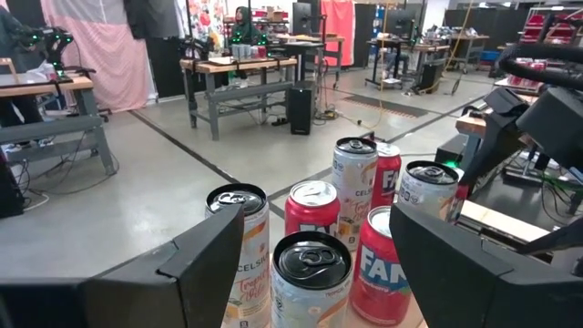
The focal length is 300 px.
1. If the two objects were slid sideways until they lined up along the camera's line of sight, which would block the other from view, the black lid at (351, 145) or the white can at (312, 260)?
the white can
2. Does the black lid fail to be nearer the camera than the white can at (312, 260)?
yes
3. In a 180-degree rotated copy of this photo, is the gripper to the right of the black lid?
yes
